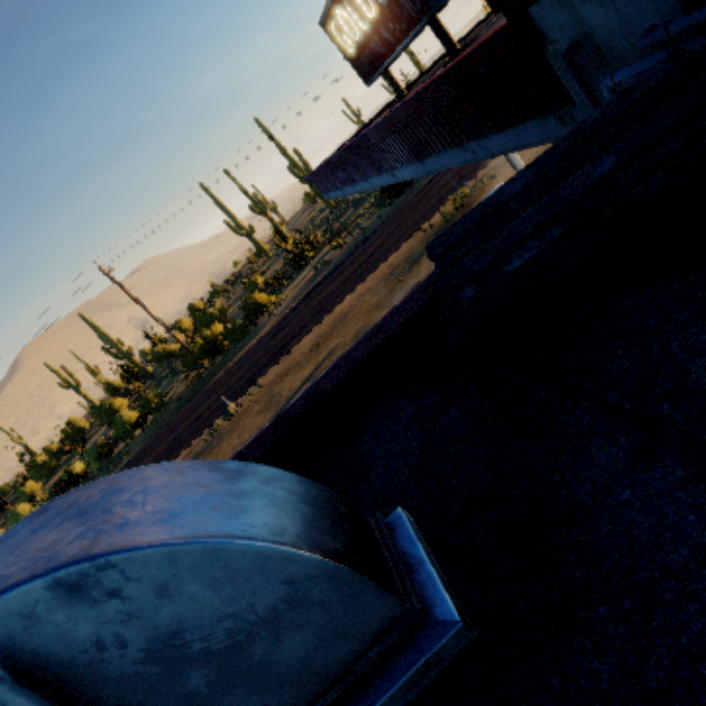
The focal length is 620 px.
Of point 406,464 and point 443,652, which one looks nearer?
point 443,652

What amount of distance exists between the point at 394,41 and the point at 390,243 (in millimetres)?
16519

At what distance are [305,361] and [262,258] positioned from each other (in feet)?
166

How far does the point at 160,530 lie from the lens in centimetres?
115

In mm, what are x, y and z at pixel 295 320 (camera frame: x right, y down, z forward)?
(-2514, -1480, 29834)

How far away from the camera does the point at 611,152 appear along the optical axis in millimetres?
2028

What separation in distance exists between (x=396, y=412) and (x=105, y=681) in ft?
4.48

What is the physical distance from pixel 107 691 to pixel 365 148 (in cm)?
824

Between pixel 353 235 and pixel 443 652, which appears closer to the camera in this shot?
pixel 443 652

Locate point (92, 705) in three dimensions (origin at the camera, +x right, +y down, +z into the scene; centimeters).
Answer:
(-45, 61, 114)

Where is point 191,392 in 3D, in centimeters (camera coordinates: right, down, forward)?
(-892, 229, 3676)

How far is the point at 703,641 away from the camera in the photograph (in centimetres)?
83

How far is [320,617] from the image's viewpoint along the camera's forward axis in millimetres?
1176

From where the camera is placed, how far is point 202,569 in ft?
3.67

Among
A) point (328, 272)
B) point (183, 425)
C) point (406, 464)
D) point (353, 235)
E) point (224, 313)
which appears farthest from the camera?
point (224, 313)

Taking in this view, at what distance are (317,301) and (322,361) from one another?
29.3 ft

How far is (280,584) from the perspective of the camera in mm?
1148

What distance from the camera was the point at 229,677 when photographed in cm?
117

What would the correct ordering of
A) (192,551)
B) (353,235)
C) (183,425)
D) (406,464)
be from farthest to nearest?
(353,235), (183,425), (406,464), (192,551)

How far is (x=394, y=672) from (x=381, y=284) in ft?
73.5

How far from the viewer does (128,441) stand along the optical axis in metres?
40.0

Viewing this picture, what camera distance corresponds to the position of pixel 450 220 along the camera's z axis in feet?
74.5
